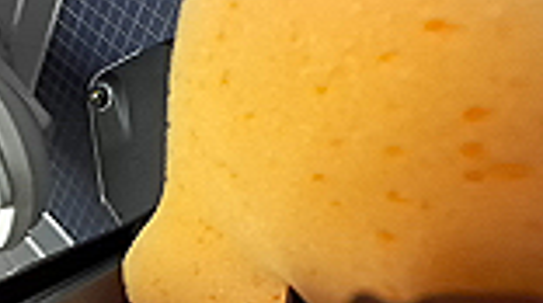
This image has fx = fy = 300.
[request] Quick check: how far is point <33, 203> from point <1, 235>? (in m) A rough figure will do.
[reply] About 0.08 m, straight-line.
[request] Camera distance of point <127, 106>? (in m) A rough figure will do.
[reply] That's 0.56 m.
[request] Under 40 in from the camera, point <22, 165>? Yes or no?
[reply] yes
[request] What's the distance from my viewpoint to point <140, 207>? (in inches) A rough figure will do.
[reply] Looks like 22 in.
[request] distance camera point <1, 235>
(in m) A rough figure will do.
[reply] I'd estimate 0.58 m.
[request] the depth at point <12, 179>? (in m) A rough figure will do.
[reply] 0.57 m or so.
